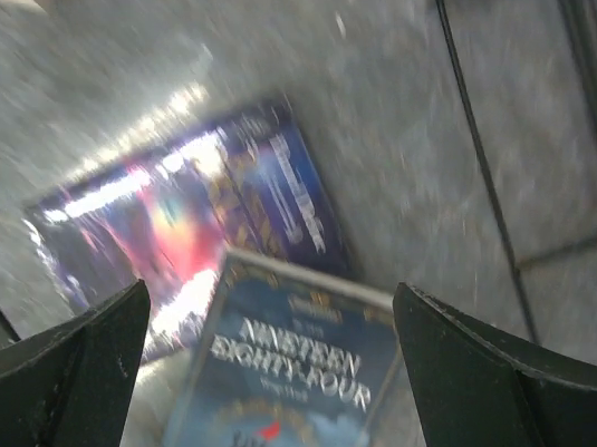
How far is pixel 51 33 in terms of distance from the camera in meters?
0.328

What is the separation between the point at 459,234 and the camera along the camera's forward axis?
13.59 inches

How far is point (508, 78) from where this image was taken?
13.37 inches

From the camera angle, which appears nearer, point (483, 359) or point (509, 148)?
point (483, 359)

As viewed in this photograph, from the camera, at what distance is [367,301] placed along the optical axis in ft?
1.023

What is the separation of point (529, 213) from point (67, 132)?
0.365 m

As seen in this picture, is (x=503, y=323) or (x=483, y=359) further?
(x=503, y=323)

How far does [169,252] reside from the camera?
12.61 inches

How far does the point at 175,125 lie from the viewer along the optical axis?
33.4cm

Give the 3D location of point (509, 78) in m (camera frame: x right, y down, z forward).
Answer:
(0.160, -0.110, 0.340)

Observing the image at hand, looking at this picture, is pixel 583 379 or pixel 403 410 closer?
pixel 583 379

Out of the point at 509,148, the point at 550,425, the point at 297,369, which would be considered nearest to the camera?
the point at 550,425

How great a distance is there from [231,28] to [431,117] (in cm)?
16.6

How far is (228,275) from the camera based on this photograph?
0.992 feet

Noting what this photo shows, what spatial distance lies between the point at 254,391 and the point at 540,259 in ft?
0.798

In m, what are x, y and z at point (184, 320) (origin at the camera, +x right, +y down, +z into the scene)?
(-0.086, 0.074, 0.324)

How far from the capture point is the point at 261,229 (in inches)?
12.63

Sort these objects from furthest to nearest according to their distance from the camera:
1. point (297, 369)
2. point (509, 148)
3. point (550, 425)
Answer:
point (509, 148) > point (297, 369) > point (550, 425)

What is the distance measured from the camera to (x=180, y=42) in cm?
33.1

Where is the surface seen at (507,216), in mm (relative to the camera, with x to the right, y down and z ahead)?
(161, -5, 345)

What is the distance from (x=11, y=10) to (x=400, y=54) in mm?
299

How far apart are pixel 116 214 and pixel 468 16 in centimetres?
30.3

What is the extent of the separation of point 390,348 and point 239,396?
0.117m
